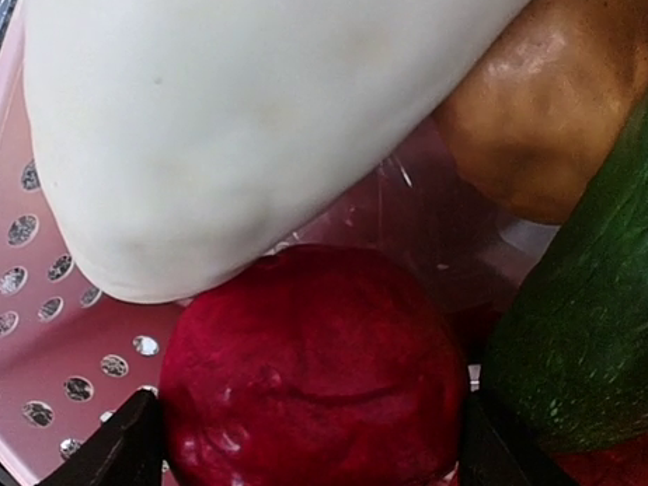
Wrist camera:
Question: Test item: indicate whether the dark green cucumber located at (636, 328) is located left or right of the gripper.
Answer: right

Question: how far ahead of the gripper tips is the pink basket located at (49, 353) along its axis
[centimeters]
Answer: 2.0 centimeters

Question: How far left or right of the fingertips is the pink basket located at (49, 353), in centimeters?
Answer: 7.3 centimeters left

